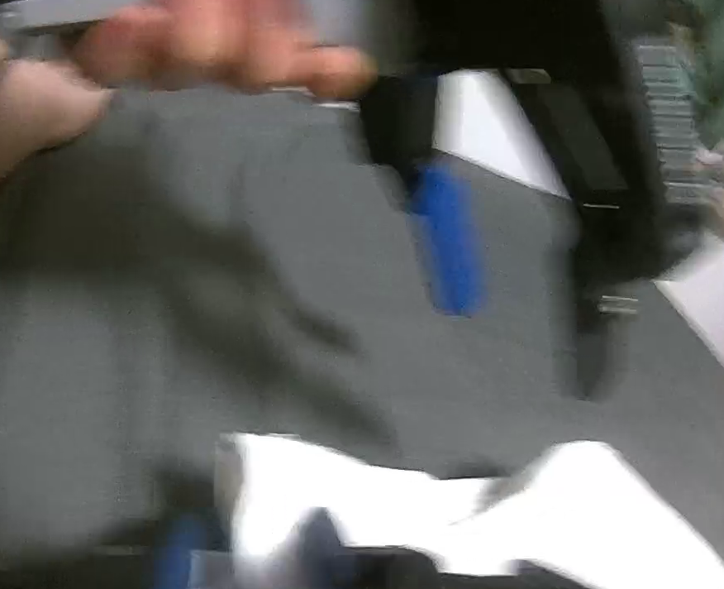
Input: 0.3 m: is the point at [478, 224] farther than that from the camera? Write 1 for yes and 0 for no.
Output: 1
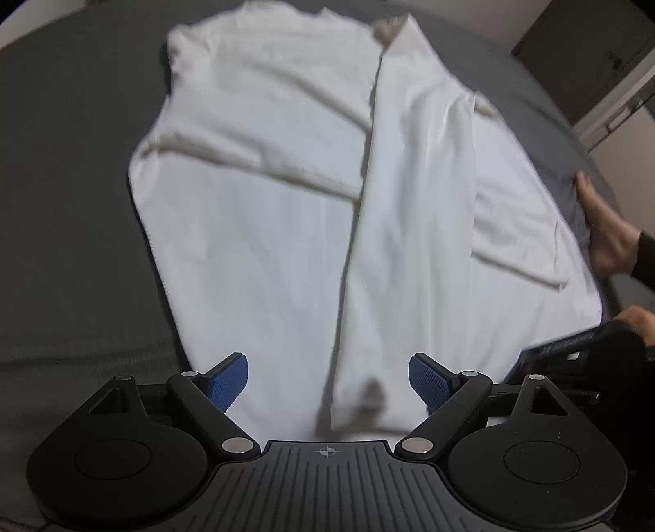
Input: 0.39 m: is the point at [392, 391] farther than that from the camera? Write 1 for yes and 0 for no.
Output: 0
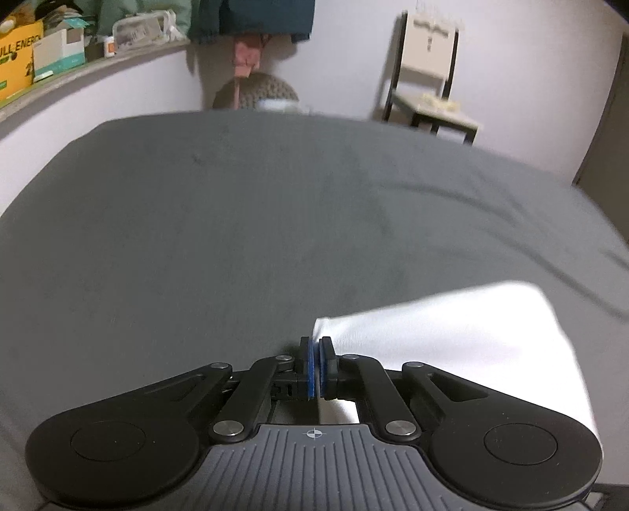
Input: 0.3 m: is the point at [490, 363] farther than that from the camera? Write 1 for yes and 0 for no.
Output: 0
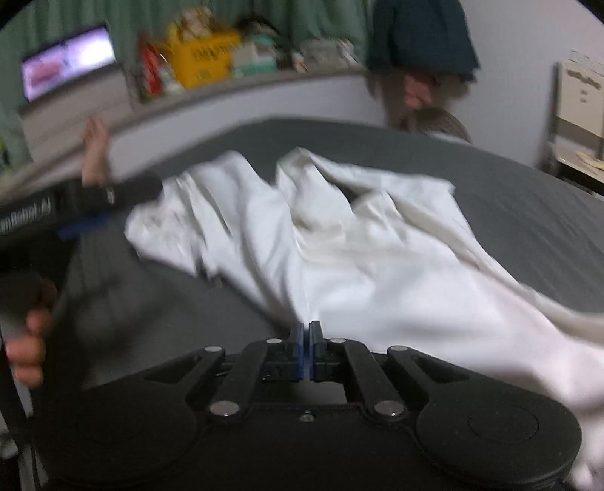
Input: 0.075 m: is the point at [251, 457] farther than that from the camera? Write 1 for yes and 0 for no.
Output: 0
